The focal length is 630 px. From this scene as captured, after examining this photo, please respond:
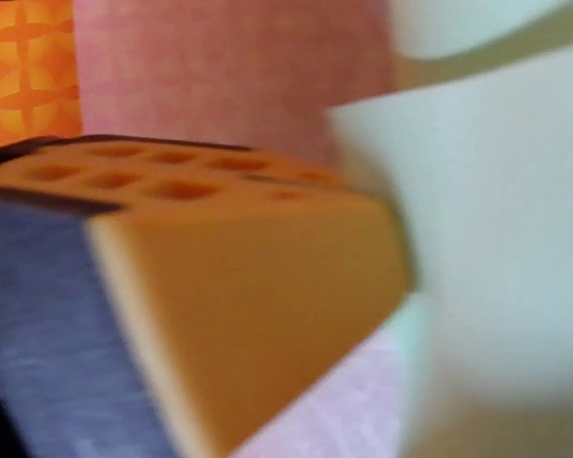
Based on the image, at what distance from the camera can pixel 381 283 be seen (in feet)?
0.266

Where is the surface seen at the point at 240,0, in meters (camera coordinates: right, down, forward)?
(-0.013, -0.061, 0.158)

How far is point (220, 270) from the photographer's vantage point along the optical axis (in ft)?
0.235

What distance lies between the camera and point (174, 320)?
0.229 ft

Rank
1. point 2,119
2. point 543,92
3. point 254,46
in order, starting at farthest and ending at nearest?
1. point 2,119
2. point 254,46
3. point 543,92

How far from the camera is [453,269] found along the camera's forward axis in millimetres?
81

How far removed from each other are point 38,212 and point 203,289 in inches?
0.89

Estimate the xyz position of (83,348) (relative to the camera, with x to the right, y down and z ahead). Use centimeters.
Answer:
(-2.6, 1.5, 7.5)

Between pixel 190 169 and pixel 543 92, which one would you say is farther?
pixel 190 169

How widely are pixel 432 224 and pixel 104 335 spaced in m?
0.045

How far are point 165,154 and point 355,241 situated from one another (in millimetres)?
41

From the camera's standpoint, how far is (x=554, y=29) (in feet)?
0.218

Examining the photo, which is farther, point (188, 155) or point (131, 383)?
point (188, 155)

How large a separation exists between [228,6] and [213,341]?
0.122 metres

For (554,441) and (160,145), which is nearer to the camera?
(554,441)

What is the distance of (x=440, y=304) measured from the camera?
8.3 centimetres

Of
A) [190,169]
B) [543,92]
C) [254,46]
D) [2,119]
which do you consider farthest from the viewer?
[2,119]

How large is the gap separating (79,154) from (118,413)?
4.6 centimetres

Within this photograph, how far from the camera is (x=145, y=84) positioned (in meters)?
0.281

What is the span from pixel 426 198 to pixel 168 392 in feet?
0.136

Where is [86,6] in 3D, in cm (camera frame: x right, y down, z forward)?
(-16.2, -17.4, 45.1)

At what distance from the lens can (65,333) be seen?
0.247 ft

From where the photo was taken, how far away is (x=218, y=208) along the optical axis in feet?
0.241
